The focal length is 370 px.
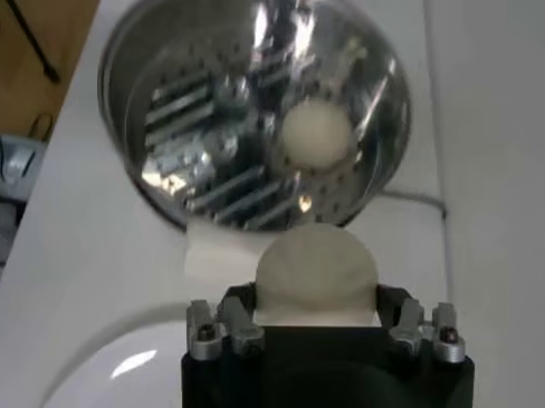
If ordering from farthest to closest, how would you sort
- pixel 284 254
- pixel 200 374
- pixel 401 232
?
1. pixel 401 232
2. pixel 284 254
3. pixel 200 374

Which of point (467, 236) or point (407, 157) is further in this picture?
point (407, 157)

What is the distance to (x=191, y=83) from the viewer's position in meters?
0.421

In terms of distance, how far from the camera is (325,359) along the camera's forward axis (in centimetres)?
14.6

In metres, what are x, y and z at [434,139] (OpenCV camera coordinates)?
(0.278, -0.110, 0.613)

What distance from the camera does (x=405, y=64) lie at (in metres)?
0.668

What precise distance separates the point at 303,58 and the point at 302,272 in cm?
31.3

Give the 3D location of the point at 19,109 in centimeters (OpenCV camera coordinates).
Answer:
(-88.6, -33.2, 136.2)

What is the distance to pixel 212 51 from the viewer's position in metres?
0.440

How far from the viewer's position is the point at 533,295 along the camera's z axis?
373 mm

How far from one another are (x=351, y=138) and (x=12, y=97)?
4.698 feet

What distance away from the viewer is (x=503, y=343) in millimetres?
404

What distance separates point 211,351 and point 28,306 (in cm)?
41.4

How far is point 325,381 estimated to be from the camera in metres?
0.132

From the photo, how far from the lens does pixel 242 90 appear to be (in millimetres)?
425

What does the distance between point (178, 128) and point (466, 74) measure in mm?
458

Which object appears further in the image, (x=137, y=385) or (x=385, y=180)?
(x=137, y=385)

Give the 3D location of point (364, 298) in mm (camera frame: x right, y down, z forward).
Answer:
(56, 57, 219)

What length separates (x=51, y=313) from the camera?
0.457 metres

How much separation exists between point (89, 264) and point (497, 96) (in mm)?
582

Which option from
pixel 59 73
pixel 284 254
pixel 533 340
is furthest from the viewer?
pixel 59 73

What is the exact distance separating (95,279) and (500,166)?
21.03 inches

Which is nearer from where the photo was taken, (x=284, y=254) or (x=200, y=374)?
(x=200, y=374)
